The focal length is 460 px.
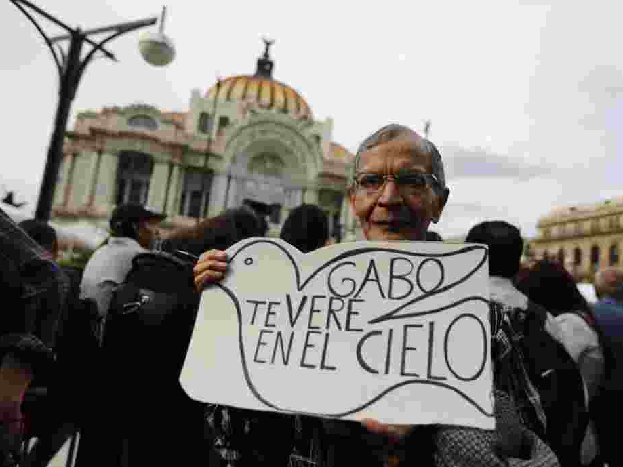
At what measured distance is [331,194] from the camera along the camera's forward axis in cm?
3262

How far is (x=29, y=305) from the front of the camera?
4.67 ft

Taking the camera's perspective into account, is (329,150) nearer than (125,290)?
No

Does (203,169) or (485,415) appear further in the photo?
(203,169)

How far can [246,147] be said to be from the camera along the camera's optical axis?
30290 mm

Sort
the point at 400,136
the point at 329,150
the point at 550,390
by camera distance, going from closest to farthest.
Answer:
the point at 400,136
the point at 550,390
the point at 329,150

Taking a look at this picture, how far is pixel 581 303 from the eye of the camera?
3133 millimetres

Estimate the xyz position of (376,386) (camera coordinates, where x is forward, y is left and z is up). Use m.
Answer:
(1.02, -0.15, -0.34)

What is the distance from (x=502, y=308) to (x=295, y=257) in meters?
0.60

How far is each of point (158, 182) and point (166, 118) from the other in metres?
4.39

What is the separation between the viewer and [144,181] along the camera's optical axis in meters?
30.4

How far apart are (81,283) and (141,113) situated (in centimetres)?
2965

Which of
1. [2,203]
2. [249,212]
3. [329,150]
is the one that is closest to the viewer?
[249,212]

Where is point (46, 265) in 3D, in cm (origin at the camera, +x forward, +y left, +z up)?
(147, 85, -10)

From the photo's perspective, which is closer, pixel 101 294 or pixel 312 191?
pixel 101 294

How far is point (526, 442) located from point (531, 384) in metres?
0.18

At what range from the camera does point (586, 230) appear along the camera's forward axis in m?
47.0

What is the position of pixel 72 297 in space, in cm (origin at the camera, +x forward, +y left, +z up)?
(242, 127, -34)

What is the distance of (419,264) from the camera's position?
1141 millimetres

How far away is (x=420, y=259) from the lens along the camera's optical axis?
1.14 meters

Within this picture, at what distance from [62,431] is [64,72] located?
5686 millimetres

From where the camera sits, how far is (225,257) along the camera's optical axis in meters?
1.30

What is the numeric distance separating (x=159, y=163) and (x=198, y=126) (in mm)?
8073
